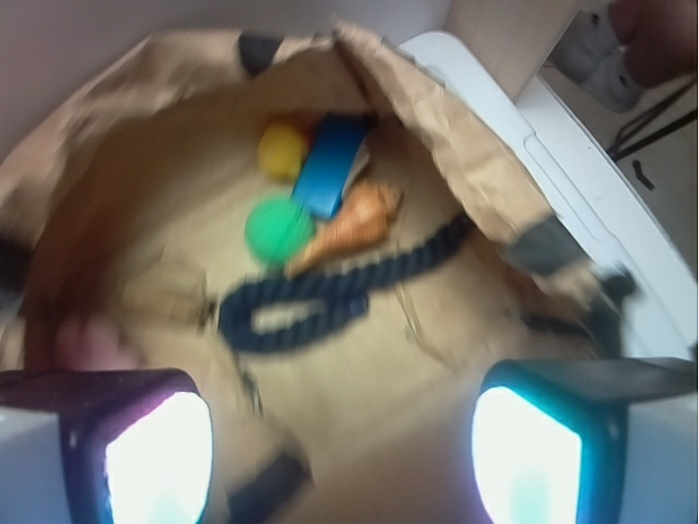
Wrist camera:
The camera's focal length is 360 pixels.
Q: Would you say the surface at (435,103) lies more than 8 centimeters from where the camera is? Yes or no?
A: yes
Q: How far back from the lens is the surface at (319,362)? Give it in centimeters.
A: 21.3 centimeters
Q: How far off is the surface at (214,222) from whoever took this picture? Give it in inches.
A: 9.2 inches
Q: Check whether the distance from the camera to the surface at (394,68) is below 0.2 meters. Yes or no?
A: yes
